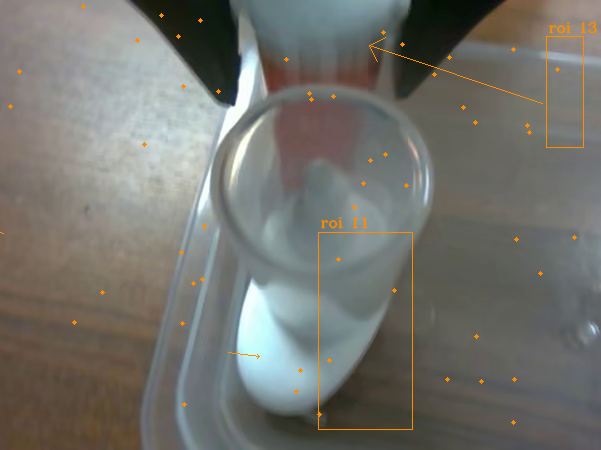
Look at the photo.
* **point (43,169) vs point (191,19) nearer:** Point (191,19)
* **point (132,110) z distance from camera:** 24.5cm
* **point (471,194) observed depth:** 21.6cm
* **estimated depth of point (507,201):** 21.4cm
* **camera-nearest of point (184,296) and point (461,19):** Point (461,19)
